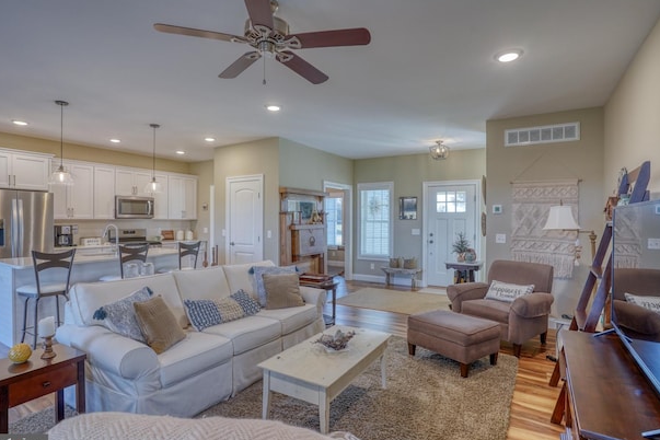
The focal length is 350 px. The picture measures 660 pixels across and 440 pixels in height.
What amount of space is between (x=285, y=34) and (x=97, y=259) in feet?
11.4

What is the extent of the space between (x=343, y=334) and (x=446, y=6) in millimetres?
2379

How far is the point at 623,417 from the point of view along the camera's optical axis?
1276 millimetres

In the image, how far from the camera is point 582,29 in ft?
8.37

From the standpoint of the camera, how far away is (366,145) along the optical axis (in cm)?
642

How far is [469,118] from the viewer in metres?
4.77

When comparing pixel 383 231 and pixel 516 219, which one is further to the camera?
pixel 383 231

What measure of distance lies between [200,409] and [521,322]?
9.91 feet

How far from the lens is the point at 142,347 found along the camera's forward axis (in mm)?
2111

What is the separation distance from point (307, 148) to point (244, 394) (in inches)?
183

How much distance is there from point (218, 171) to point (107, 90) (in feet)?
9.52

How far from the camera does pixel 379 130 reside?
5.39m

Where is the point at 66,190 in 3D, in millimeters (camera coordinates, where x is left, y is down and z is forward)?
(4533, -496, 5842)

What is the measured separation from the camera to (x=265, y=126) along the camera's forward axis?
201 inches

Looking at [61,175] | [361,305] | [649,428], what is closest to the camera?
[649,428]

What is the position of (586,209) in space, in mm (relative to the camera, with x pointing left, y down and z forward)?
(-3189, -127, 4376)

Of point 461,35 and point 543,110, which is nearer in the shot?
point 461,35

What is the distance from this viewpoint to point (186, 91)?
12.1 ft

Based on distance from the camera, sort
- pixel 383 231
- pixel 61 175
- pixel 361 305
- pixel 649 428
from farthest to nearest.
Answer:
pixel 383 231, pixel 361 305, pixel 61 175, pixel 649 428

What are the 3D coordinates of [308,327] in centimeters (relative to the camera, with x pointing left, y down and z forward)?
(23, 112, 356)

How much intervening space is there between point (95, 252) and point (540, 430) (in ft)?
21.3

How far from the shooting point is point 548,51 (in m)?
2.89

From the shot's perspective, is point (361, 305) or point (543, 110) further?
point (361, 305)
